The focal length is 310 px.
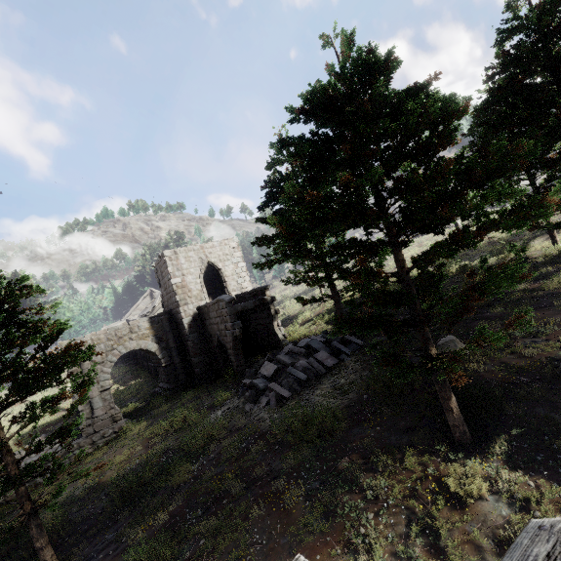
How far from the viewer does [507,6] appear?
40.7 feet

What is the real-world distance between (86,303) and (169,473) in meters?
57.4

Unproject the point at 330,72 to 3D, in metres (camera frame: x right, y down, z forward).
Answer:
(1.12, -4.73, 6.94)

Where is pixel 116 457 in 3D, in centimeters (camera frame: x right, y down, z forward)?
(-838, 898, 1623)

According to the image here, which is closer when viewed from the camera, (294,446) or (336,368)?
(294,446)

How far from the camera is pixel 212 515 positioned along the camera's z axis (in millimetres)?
8062

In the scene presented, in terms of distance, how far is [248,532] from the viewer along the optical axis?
7.09 meters

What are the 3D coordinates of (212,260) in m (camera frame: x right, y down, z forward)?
(-5.26, -1.54, 23.94)

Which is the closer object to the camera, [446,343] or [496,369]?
[496,369]

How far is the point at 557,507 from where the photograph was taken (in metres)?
5.12

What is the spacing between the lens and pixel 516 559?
91 cm

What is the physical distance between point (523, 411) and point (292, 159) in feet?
25.7

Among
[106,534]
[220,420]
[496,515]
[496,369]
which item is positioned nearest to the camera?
[496,515]

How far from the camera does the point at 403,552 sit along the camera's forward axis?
216 inches

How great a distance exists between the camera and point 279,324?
20.7 metres

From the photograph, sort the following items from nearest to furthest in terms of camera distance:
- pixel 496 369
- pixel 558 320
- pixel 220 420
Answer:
1. pixel 496 369
2. pixel 558 320
3. pixel 220 420

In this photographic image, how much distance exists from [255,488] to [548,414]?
24.0ft

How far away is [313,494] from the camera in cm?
727

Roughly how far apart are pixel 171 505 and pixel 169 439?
20.6 feet

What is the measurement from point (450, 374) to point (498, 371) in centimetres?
468

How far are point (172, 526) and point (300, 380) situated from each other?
674 centimetres

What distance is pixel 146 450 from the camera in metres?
15.7

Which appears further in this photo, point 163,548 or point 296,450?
point 296,450
